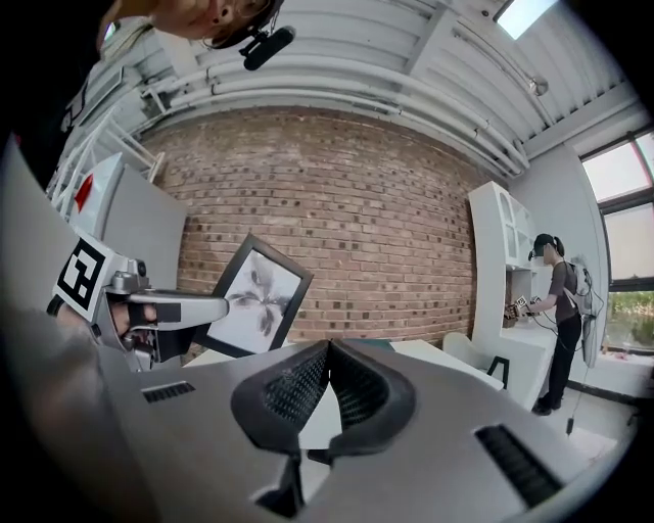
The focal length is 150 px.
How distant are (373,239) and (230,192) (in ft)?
3.222

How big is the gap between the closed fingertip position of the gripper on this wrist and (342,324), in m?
0.834

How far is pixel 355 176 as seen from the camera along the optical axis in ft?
3.195

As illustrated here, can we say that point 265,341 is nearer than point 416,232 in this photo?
Yes

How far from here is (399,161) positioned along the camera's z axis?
1.040 meters

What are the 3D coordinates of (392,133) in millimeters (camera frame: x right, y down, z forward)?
(556, -1147, 1075)

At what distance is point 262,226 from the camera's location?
869 millimetres

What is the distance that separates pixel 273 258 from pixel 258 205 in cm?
84.7

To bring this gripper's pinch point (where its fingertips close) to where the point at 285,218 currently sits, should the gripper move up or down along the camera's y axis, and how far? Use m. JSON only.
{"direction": "up", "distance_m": 0.322}

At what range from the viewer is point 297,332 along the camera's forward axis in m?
0.841

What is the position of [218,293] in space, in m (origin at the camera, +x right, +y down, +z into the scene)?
(-0.133, 0.037, 0.159)

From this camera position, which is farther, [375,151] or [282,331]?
[375,151]

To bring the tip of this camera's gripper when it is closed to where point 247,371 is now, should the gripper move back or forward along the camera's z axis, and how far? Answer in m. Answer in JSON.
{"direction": "back", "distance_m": 0.049}

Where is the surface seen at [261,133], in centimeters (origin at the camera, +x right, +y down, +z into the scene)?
(-53.0, -99.8, 92.5)

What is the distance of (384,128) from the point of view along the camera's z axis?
1.071 meters

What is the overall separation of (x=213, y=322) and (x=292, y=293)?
0.107m

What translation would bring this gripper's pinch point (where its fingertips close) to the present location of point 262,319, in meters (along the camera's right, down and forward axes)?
(-0.081, 0.020, 0.078)

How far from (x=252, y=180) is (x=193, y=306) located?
103.3 centimetres

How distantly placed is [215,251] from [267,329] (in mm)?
901

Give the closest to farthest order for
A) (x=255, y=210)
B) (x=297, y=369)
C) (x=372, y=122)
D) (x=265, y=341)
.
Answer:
(x=297, y=369) < (x=265, y=341) < (x=255, y=210) < (x=372, y=122)

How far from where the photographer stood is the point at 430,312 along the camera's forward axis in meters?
0.957

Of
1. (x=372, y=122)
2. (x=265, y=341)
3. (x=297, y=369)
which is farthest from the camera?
(x=372, y=122)

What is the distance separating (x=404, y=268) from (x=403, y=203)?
45.9cm

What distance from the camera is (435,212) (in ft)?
3.400

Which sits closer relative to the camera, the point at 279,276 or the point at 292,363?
the point at 292,363

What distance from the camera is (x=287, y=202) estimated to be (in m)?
0.900

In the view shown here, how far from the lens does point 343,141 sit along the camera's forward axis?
39.25 inches
